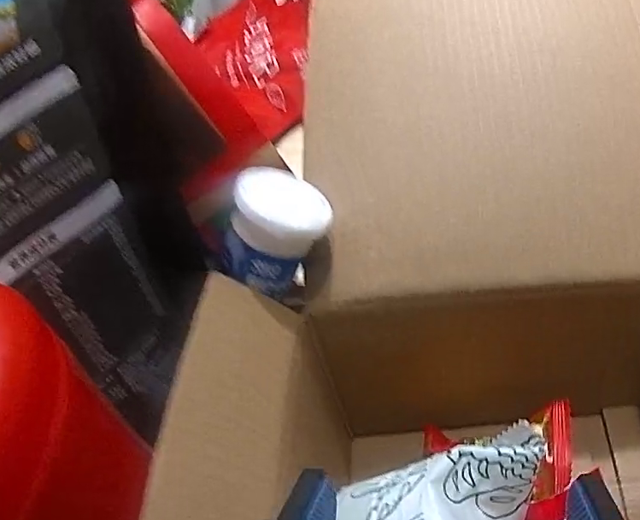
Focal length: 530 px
Which of pixel (173, 237) and pixel (345, 205) is at the front, depth-wise? Reply in plain English. Between pixel (173, 237) and pixel (345, 205), the one that comes first in depth is pixel (345, 205).
how about pixel (85, 262), is it farther than 20 inches from the camera
(yes/no) No
What's the camera's distance to the open cardboard box at pixel (533, 107)? Reply in plain English. From the viewpoint of this photo, the open cardboard box at pixel (533, 107) is 7.3 inches away.
What is the Euclidean distance between the open cardboard box at pixel (533, 107) and the white-capped bottle at pixel (276, 233)? Reply in plain English. The straight-line distance between the open cardboard box at pixel (533, 107) and the white-capped bottle at pixel (276, 233) is 4.3 inches.
what is distance of the white-capped bottle at pixel (276, 233) to the camera
Reply in plain English. The distance between the lens and the white-capped bottle at pixel (276, 233) is 6.6 inches.
In this photo, does pixel (63, 8) lie less than 12 inches from the point the shot was taken from? (yes/no) Yes
Am I right that pixel (332, 432) is closer to the camera than pixel (71, 8), or not? (yes/no) No
Give me the range from the camera to pixel (559, 132). Reply in plain English. In this image, the depth of pixel (559, 132) is roughly 7.1 inches.
